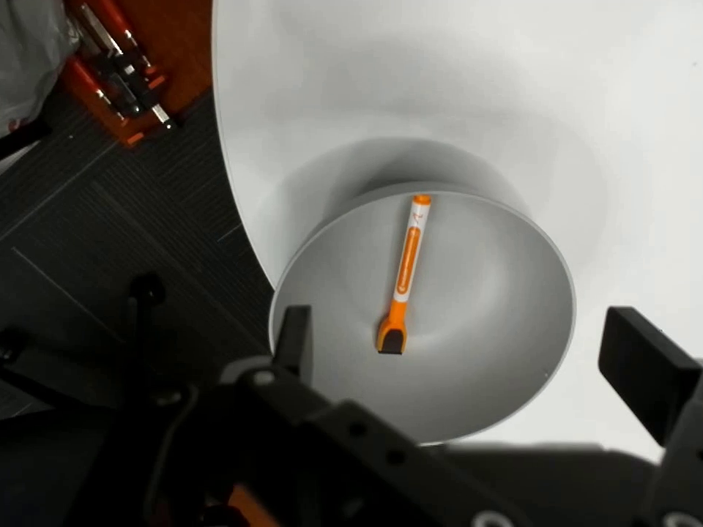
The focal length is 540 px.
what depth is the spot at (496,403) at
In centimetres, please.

33.6

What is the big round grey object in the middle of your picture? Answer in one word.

Bowl

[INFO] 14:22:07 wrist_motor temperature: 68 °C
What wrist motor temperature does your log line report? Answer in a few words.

68 °C

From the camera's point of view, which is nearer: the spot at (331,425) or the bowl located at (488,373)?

spot at (331,425)

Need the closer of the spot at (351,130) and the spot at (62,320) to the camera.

spot at (351,130)

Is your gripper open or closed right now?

Open

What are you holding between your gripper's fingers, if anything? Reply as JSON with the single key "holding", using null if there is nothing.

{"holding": null}

